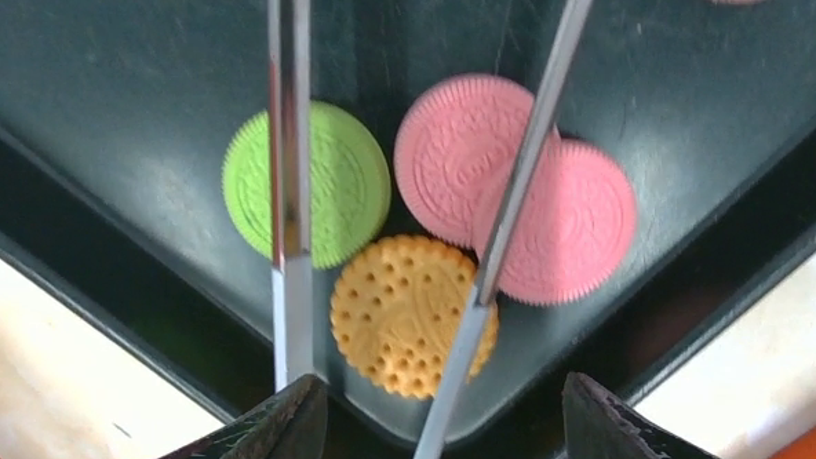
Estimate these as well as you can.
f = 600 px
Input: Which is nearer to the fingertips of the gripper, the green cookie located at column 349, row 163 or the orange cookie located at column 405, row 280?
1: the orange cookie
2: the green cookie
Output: 1
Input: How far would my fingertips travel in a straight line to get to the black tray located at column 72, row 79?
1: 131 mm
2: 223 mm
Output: 1
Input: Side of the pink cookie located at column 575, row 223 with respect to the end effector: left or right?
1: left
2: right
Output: 2
